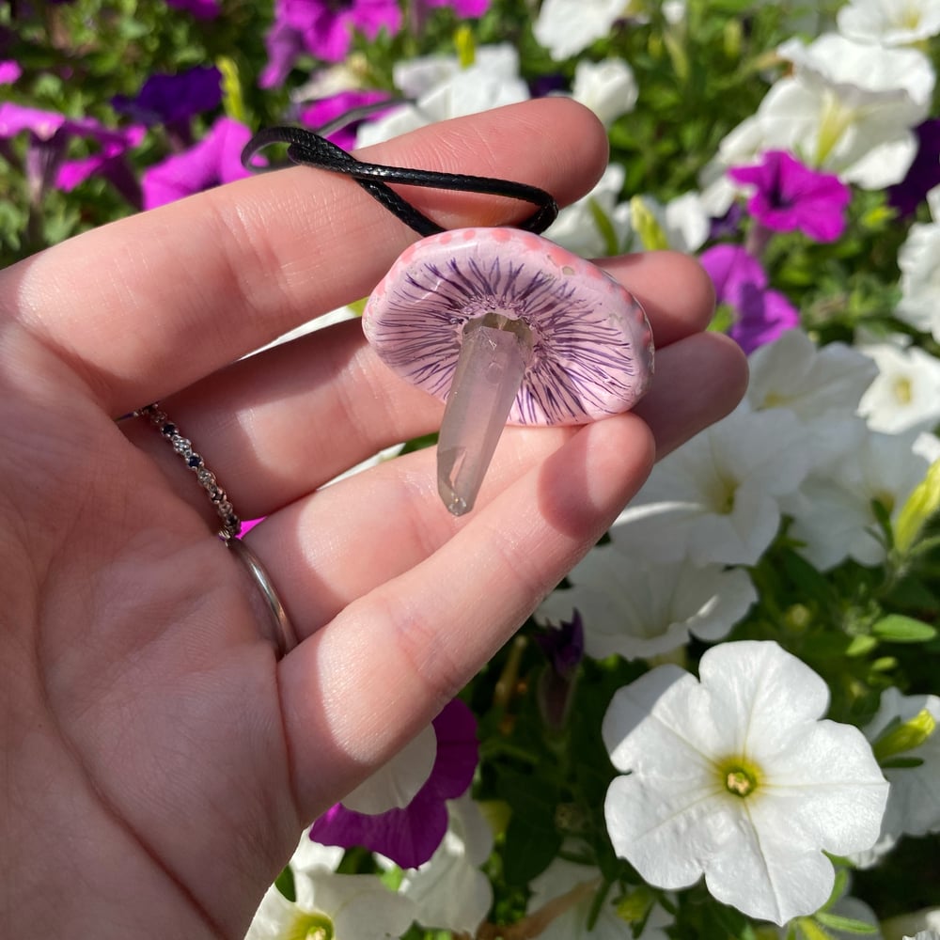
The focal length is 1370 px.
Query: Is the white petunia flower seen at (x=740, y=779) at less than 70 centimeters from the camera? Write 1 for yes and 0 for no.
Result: 1
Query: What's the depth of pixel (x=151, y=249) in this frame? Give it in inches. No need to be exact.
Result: 12 inches.
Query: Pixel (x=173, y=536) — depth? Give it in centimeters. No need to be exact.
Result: 31 centimeters.
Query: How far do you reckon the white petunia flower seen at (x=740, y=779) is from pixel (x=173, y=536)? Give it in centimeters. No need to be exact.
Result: 14 centimeters.
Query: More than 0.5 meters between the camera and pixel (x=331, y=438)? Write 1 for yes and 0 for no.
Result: 0
